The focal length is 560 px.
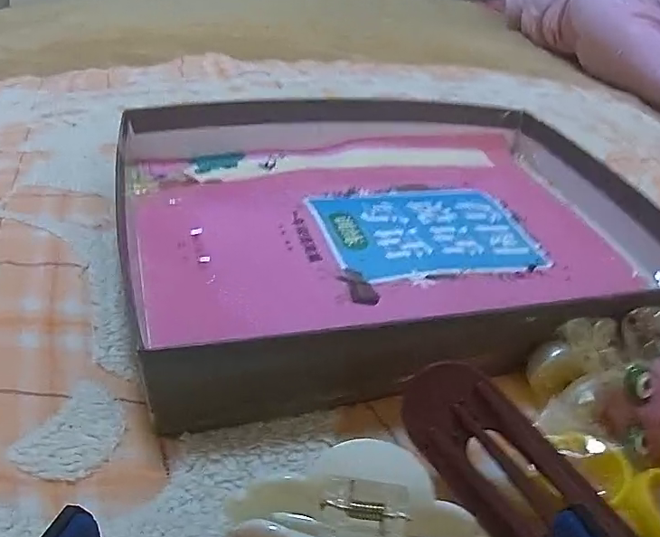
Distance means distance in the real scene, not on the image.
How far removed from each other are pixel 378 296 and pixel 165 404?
0.378 ft

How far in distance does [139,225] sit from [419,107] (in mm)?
220

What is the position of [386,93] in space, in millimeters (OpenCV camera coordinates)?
(52, -165, 505)

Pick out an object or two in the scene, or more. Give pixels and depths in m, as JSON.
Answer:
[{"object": "flat brown cardboard box", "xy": [322, 374], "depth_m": 0.181}, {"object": "dark red plastic hair clip", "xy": [466, 438], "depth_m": 0.160}]

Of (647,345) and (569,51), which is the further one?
(569,51)

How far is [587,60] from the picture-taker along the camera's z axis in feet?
3.056

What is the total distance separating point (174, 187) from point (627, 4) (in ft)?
3.005

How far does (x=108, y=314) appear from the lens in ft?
0.729

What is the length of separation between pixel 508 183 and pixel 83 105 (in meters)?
0.352

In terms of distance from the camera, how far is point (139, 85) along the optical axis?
49.1 centimetres

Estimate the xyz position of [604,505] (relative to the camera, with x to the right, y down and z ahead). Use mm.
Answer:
(81, 66, 137)

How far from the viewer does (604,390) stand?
187mm

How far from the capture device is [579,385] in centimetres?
19.0

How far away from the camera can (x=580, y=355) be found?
19.7 centimetres

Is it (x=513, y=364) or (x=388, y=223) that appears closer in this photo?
(x=513, y=364)

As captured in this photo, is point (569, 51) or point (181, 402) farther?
point (569, 51)

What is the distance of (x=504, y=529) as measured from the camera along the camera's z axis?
0.145 meters

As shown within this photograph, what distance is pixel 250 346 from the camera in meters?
0.165
